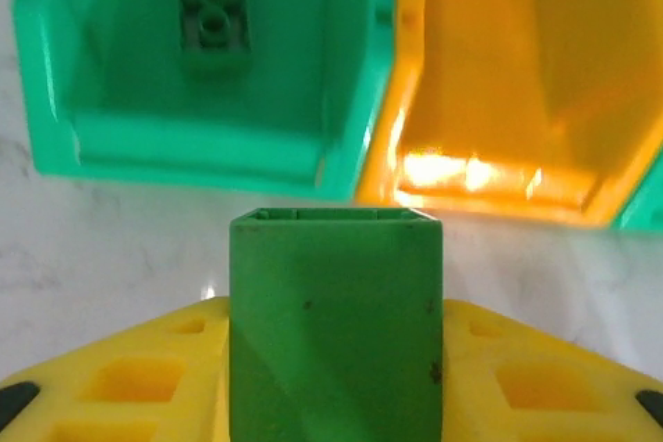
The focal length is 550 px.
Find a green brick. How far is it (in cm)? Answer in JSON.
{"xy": [334, 287], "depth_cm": 8.0}
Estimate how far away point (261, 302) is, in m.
0.080
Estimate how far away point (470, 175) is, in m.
0.222
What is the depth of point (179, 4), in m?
0.238
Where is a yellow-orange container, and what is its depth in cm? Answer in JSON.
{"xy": [534, 100], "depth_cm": 28.6}
